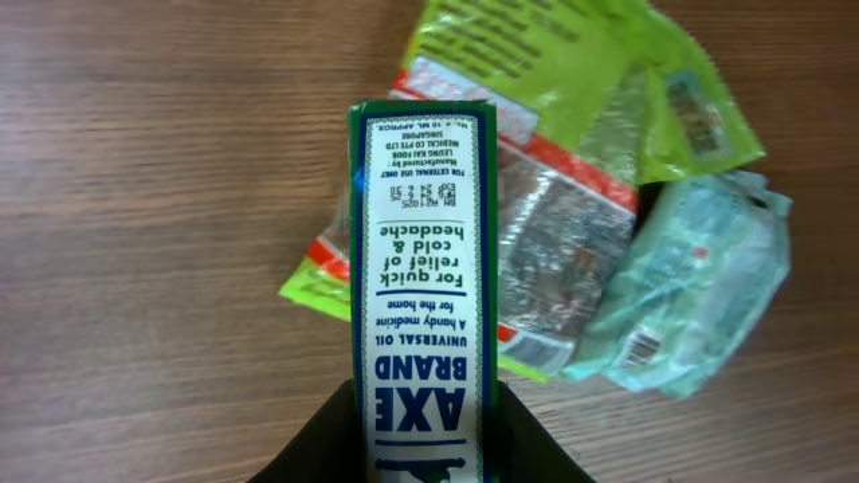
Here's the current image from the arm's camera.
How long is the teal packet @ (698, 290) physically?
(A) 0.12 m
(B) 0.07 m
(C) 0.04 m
A
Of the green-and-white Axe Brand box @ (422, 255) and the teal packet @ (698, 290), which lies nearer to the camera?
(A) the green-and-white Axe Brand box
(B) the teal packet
A
